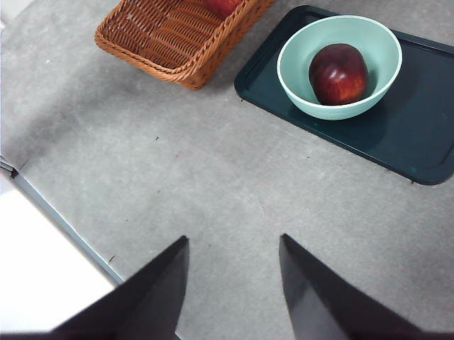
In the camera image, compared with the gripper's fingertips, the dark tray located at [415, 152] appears higher.
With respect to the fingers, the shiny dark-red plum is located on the right.
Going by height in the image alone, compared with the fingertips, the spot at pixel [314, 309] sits lower.
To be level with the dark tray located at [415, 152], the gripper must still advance 8 inches.
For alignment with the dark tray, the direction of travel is right.
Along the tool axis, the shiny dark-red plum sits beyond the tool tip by 9 inches.
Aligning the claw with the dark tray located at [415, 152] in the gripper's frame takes 7 inches right and 1 inch down.
